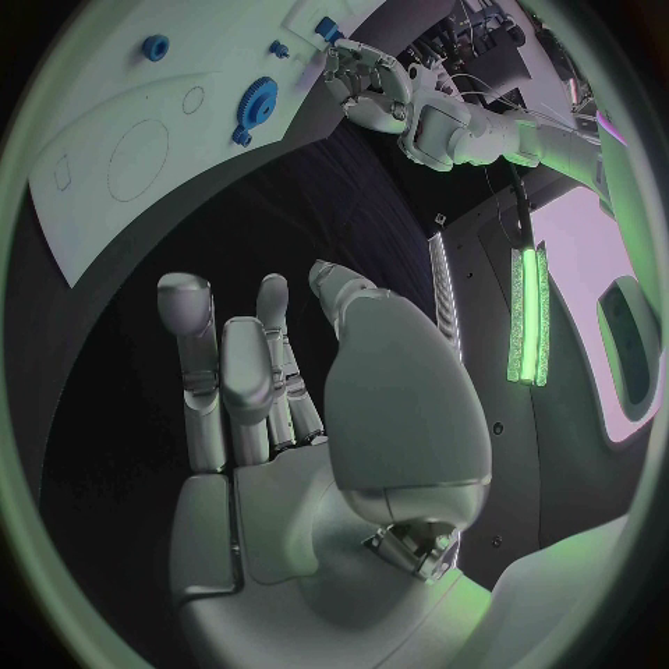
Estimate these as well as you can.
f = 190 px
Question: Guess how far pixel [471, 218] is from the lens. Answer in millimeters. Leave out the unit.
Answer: 1992

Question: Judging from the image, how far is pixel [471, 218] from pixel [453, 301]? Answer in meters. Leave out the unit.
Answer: 1.165

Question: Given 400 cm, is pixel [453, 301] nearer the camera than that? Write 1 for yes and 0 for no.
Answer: 1

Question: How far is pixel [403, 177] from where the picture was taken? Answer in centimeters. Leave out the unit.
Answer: 222.0

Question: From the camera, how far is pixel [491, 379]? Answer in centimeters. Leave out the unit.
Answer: 118.6

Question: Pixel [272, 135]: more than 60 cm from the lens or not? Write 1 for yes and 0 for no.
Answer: 0

